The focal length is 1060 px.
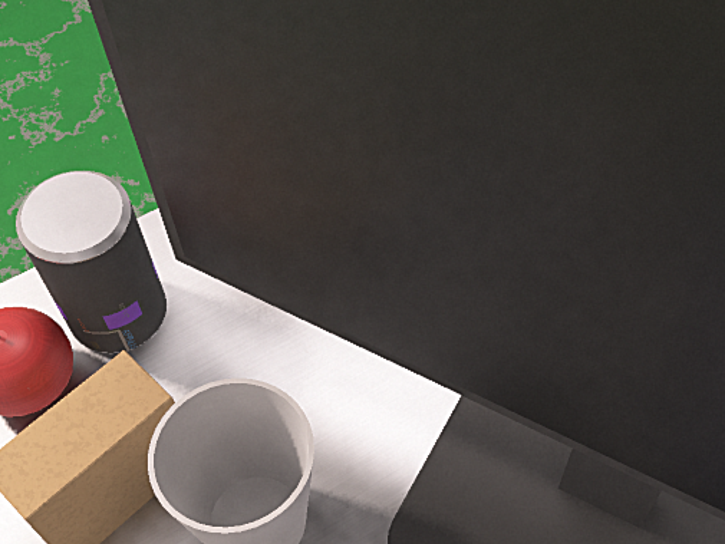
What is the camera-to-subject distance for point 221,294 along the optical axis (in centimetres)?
74.8

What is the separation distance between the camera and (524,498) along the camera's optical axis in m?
0.65

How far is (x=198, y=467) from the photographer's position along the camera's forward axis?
62.8 cm

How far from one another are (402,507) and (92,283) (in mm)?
231

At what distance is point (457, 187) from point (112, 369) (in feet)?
0.90

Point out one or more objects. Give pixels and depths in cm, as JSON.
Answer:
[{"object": "cup", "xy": [236, 470], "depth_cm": 66.0}, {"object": "can", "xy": [94, 260], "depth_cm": 63.0}, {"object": "box", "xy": [83, 460], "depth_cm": 59.0}]

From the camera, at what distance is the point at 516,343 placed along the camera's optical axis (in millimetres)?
514

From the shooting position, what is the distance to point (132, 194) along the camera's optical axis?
1916 mm

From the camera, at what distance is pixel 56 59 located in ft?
6.85

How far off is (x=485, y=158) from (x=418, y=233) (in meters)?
0.08

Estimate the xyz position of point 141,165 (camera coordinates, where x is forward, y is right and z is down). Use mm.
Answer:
(1949, -396, -191)

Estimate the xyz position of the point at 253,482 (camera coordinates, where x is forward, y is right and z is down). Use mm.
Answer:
(671, -68, 132)

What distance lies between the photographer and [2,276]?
1.83m

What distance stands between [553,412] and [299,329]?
23.3 centimetres

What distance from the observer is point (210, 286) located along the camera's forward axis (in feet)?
2.47
